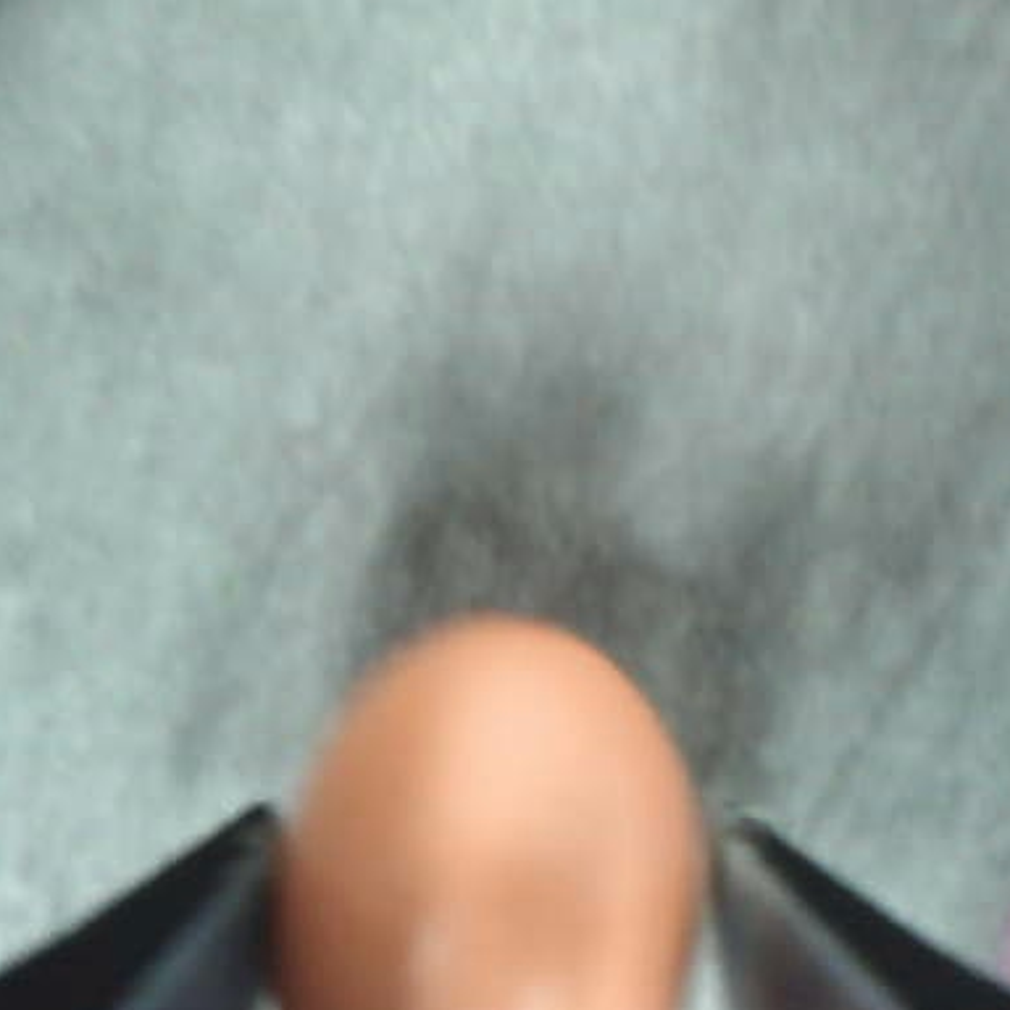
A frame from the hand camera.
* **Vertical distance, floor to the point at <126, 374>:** 0 mm
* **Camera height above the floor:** 141 mm
